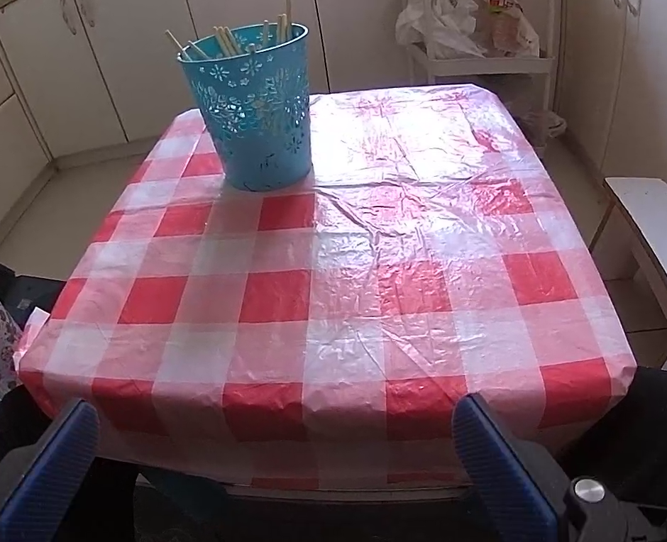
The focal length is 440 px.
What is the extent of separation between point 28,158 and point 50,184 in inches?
5.87

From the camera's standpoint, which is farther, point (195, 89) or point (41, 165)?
point (41, 165)

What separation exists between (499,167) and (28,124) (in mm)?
1615

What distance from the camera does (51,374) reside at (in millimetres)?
301

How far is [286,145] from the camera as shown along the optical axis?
0.435 m

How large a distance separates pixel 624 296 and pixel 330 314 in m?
0.851

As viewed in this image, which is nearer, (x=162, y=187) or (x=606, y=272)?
(x=162, y=187)

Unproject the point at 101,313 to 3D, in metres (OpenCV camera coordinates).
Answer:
(-0.205, 0.037, 0.349)

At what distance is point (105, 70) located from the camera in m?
1.198

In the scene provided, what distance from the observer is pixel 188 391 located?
0.289 meters

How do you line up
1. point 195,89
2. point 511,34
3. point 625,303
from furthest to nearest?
point 511,34 → point 625,303 → point 195,89

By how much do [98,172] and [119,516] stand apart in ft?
4.601

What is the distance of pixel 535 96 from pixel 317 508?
3.709ft

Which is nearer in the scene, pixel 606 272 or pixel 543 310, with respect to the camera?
pixel 543 310

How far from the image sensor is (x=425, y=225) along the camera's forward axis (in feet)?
1.312

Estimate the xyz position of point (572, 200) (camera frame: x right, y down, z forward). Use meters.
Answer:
(0.635, -0.185, 1.021)

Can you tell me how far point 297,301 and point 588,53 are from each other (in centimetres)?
112.2

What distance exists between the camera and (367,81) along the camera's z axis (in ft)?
4.085

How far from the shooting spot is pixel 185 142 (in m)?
0.570

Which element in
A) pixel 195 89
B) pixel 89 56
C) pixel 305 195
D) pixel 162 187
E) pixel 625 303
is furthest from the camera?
pixel 89 56

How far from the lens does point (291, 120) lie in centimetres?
41.9

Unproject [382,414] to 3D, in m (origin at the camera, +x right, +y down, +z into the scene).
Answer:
(0.033, 0.092, 0.271)

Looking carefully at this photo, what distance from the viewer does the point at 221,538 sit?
1.907 ft
